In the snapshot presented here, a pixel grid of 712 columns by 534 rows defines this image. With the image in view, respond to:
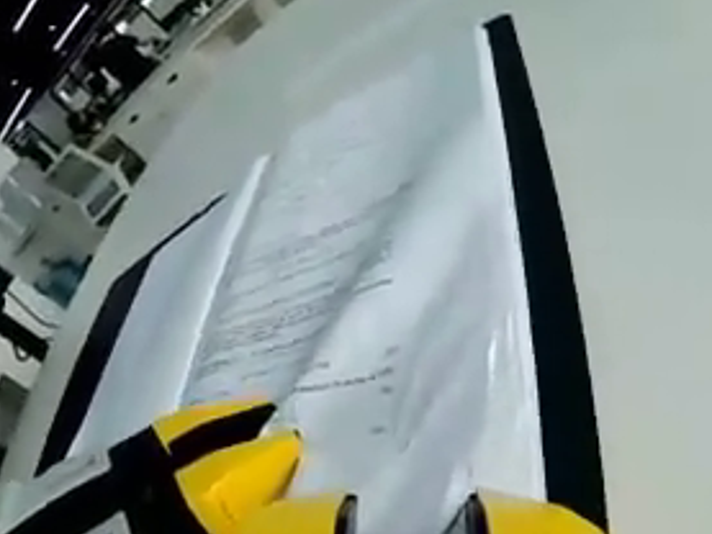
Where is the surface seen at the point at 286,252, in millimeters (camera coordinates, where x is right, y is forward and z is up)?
(-36, 283, 7)

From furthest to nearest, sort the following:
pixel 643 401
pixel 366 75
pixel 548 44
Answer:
pixel 366 75
pixel 548 44
pixel 643 401

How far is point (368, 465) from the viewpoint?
0.508 feet

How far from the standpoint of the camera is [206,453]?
0.640ft

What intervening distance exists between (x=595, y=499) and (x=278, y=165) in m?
0.306

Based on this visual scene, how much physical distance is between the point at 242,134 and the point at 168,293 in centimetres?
22.7

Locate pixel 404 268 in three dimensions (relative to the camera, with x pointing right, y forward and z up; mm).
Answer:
(19, 205, 0)

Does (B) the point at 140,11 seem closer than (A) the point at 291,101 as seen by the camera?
No

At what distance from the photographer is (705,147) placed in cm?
15.1

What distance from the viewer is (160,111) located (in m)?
2.646

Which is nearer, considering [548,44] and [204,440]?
[204,440]

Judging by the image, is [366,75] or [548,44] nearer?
[548,44]

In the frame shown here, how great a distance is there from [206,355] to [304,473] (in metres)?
0.122

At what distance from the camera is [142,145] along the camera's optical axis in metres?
2.828

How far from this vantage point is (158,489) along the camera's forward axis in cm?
17.0

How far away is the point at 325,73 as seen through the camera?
19.47 inches

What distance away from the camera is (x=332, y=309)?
222mm

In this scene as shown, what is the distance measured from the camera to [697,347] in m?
0.119

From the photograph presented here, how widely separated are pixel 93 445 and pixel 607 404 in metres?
0.338

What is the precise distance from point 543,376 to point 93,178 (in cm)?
340.1

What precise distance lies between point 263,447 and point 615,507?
0.116 metres

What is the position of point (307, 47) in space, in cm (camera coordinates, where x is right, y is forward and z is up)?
(-6.3, 62.6, 26.9)

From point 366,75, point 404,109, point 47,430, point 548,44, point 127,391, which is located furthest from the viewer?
point 47,430
